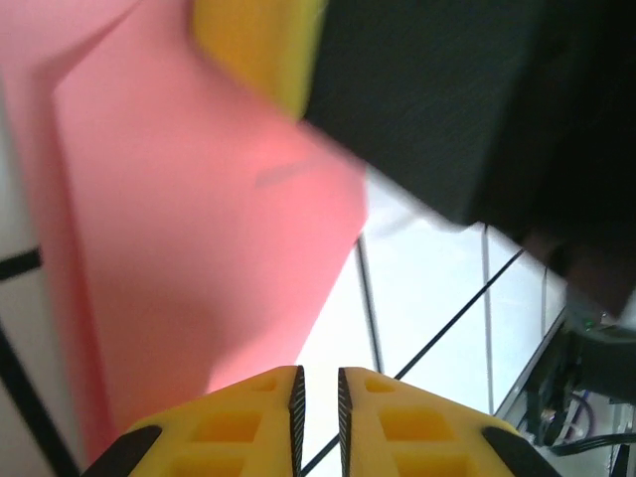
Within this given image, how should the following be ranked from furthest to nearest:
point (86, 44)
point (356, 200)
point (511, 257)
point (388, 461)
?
1. point (511, 257)
2. point (356, 200)
3. point (86, 44)
4. point (388, 461)

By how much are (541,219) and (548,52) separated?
29 mm

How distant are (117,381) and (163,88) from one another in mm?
66

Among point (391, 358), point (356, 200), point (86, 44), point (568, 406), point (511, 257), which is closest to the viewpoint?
point (86, 44)

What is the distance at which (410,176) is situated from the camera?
66 millimetres

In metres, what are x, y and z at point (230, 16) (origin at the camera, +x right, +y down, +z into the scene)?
(-0.016, -0.041, 0.071)

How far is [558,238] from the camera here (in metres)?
0.07

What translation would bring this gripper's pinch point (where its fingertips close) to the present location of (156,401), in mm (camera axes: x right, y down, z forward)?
(-40, 5, 1)

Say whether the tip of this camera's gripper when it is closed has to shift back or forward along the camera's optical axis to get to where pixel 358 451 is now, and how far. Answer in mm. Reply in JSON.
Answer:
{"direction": "back", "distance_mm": 35}

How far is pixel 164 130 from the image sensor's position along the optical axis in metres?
0.09

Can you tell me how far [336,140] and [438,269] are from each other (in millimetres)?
133

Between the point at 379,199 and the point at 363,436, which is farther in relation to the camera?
the point at 379,199

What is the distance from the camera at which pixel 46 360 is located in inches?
3.03

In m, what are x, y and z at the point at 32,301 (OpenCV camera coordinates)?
(-0.054, 0.012, 0.074)

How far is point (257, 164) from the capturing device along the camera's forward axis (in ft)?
0.35

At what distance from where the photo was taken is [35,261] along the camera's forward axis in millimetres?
74

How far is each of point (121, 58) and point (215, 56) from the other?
0.02 m

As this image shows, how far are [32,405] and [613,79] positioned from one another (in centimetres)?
12.1

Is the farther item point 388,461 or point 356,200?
point 356,200

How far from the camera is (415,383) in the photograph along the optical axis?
0.18 m

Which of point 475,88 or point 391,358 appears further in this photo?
point 391,358

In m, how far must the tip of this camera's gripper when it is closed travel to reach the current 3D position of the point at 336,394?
0.05

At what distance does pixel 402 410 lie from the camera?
0.07m

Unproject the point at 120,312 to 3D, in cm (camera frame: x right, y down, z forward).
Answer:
(-4.3, 1.6, 8.6)

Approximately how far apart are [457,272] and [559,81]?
14.1cm

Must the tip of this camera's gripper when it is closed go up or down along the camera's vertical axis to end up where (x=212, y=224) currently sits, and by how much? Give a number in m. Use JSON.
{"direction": "up", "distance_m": 0.038}

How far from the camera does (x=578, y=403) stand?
14.69 inches
